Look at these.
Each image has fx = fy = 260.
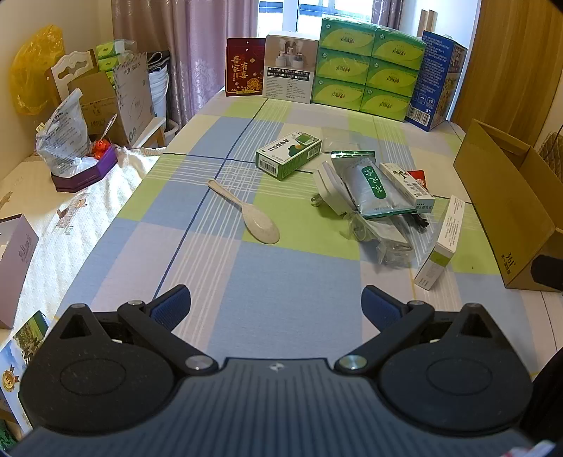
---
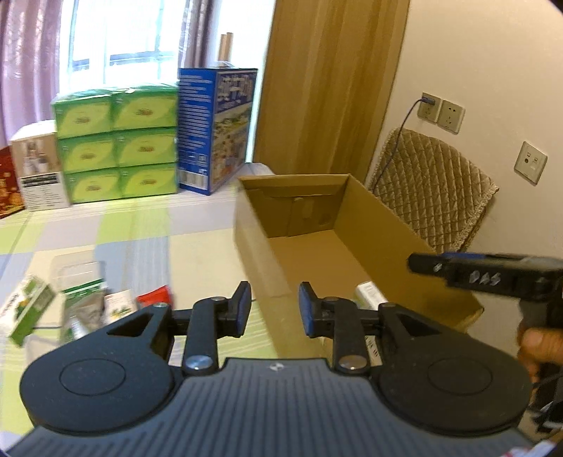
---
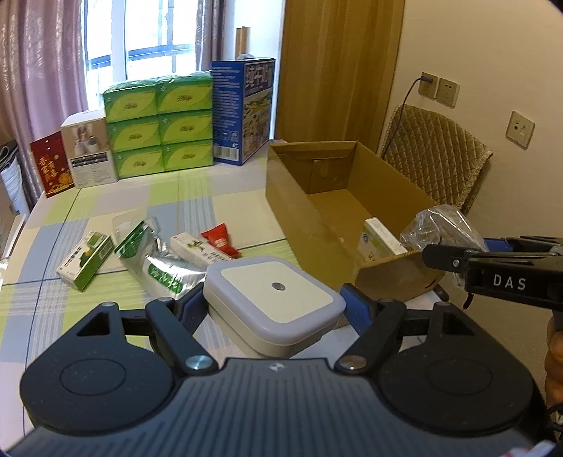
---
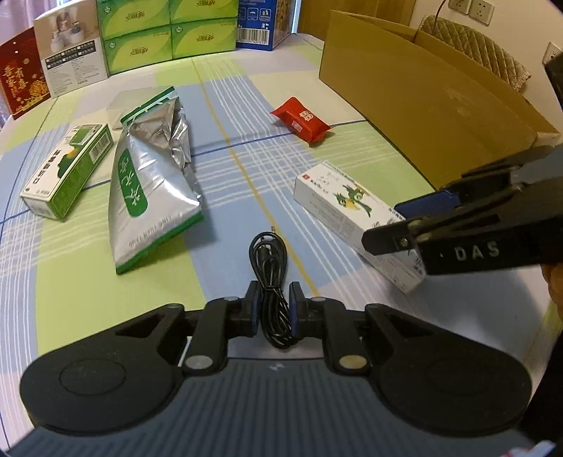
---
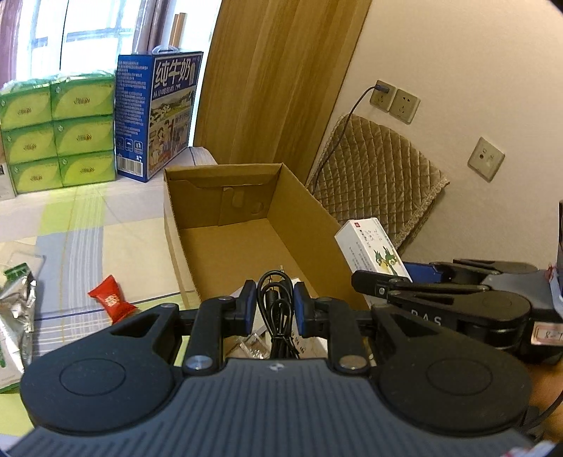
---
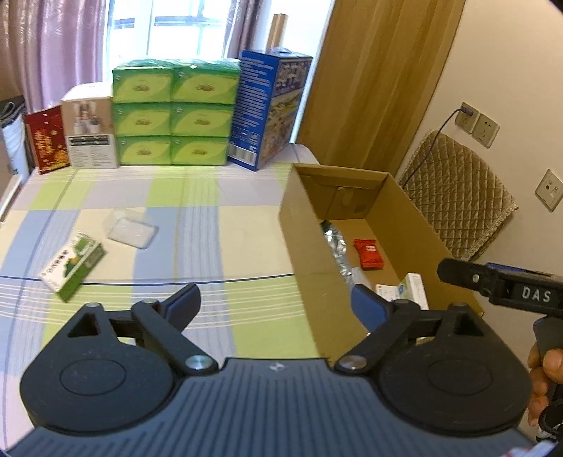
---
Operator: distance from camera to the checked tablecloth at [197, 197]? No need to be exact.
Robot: 20 inches
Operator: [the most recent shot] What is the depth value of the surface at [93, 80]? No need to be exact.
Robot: 40 inches
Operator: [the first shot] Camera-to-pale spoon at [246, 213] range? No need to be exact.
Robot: 13 inches
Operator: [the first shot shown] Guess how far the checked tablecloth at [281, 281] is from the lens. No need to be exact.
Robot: 11 inches
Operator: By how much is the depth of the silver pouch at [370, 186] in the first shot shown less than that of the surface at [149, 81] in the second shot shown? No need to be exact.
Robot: 3 inches
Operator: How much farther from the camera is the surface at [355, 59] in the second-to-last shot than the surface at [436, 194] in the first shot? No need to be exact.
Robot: 13 inches
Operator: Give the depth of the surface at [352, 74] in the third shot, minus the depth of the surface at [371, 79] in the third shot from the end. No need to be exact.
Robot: 20 inches
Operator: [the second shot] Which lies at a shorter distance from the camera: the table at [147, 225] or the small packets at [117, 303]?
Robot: The small packets
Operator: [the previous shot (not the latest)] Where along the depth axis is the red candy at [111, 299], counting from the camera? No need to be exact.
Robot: 11 inches
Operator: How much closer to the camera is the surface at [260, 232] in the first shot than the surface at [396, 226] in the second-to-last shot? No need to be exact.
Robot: 14 inches
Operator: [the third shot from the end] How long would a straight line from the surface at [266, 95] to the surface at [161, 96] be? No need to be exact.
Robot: 6 inches
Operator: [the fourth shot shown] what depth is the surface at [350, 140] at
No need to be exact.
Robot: 12 inches
